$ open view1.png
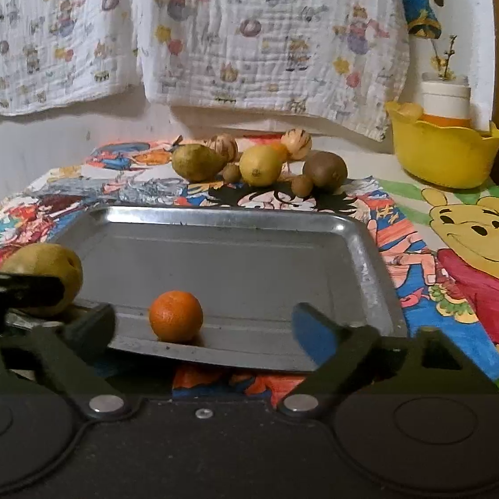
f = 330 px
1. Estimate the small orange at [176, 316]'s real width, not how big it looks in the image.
About 0.034 m
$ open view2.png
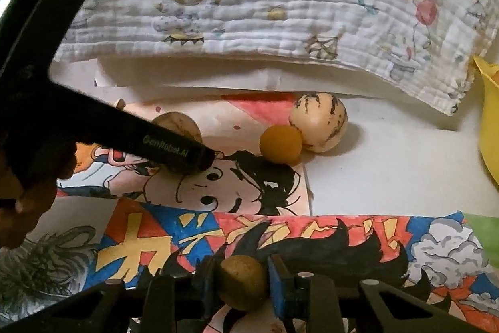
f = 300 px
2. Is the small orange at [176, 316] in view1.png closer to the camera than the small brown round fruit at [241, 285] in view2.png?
No
